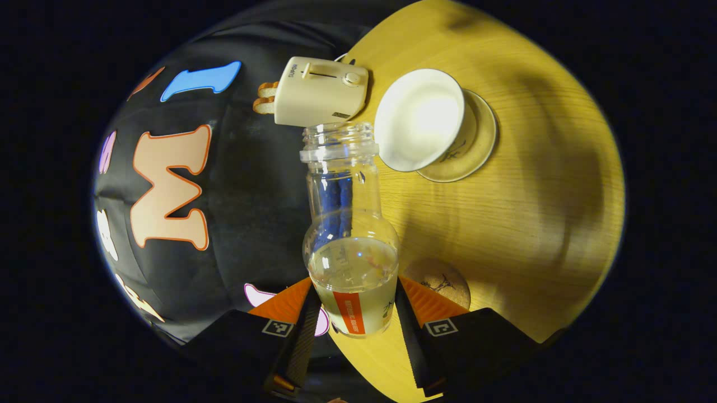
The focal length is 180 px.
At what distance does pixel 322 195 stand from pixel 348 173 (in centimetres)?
1.7

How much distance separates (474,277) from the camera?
115 mm

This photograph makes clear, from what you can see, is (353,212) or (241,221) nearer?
(353,212)

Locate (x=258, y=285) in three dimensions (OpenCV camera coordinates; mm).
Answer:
(-308, 287, 437)

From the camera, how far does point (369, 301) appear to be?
93 millimetres

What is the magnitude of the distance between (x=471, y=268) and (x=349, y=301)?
0.104 metres

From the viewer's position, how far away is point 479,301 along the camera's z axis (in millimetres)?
105

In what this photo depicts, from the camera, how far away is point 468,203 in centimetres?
12.8

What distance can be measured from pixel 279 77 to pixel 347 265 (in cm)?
59.8

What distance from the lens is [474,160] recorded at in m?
0.118

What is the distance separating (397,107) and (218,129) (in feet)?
1.588

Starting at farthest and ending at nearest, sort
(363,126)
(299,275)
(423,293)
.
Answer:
1. (299,275)
2. (423,293)
3. (363,126)

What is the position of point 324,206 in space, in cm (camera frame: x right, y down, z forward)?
(-1.7, 0.1, 8.8)

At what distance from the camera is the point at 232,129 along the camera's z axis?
1.181 ft

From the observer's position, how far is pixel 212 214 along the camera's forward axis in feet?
1.167

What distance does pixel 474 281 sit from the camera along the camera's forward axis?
0.375 feet

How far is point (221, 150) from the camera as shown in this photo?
35.2cm

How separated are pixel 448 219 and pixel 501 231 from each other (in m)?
0.052

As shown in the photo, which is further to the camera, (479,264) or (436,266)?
(436,266)

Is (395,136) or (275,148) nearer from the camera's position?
(395,136)

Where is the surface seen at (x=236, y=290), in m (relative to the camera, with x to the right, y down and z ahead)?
(-0.379, 0.306, 0.396)

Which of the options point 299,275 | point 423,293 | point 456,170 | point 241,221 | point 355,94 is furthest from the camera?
point 299,275

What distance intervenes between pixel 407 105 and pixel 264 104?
11.72 inches
